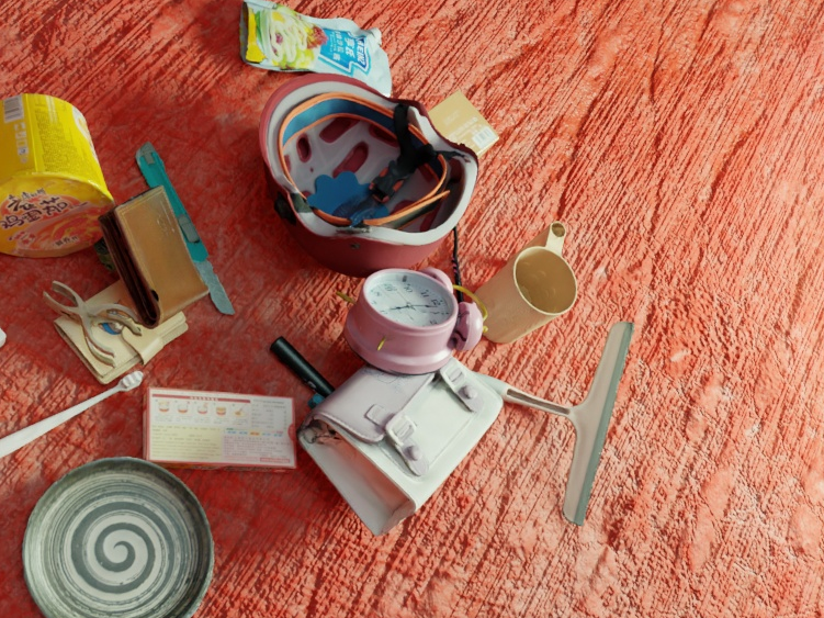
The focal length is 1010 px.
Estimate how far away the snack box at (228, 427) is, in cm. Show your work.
Opposite edges: (143, 426), (292, 435)
Actual size ≈ 15.1 cm
Apparent size = √((292 − 143)² + (435 − 426)²) = 149 px
Distance from the camera = focal length × actual size / apparent size = 1010 × 15.1 / 149 = 102.4 cm
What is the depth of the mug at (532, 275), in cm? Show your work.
Opposite edges: (563, 223), (490, 341)
Actual size ≈ 16.2 cm
Apparent size = √((563 − 490)² + (341 − 223)²) = 139 px
Distance from the camera = focal length × actual size / apparent size = 1010 × 16.2 / 139 = 117.7 cm
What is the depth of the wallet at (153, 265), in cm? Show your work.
Opposite edges: (127, 201), (176, 313)
Actual size ≈ 12.0 cm
Apparent size = √((176 − 127)² + (313 − 201)²) = 122 px
Distance from the camera = focal length × actual size / apparent size = 1010 × 12.0 / 122 = 99.3 cm
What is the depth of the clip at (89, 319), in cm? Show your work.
Opposite edges: (43, 294), (115, 357)
Actual size ≈ 9.3 cm
Apparent size = √((115 − 43)² + (357 − 294)²) = 96 px
Distance from the camera = focal length × actual size / apparent size = 1010 × 9.3 / 96 = 97.8 cm
